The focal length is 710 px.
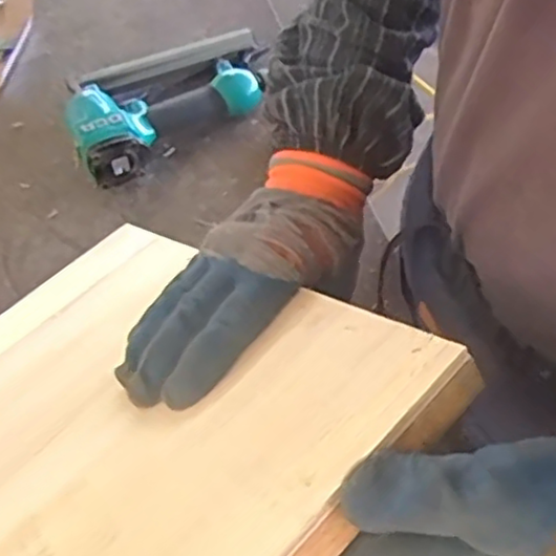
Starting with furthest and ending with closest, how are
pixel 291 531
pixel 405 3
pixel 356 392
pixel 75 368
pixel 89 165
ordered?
pixel 89 165, pixel 75 368, pixel 405 3, pixel 356 392, pixel 291 531

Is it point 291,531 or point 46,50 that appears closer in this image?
point 291,531

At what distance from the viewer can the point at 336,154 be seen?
1.433ft

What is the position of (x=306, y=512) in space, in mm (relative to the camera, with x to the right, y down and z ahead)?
(12, 89, 273)

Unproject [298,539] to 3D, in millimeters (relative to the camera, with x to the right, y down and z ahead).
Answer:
(9, 97, 270)

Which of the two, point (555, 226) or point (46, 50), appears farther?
point (46, 50)

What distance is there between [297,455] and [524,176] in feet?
0.500

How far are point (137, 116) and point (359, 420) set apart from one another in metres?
0.498

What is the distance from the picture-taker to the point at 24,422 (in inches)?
17.78

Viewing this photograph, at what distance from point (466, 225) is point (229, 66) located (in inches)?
19.24

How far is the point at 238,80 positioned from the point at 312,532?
22.44 inches

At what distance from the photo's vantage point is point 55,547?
341 millimetres

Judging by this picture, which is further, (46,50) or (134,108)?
(46,50)

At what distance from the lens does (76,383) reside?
1.505 feet

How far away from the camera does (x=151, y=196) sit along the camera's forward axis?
2.351ft

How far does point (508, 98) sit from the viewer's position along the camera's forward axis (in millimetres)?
284

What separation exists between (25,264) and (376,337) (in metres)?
0.440

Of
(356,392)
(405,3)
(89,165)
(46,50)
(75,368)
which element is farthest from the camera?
(46,50)

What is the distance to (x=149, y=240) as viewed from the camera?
607 mm

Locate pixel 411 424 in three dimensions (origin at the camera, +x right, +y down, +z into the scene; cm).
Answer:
(5.6, 6.0, 28.9)

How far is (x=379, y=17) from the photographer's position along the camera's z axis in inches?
16.91

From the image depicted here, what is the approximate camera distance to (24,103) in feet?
2.636

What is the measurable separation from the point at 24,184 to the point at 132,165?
0.116 meters
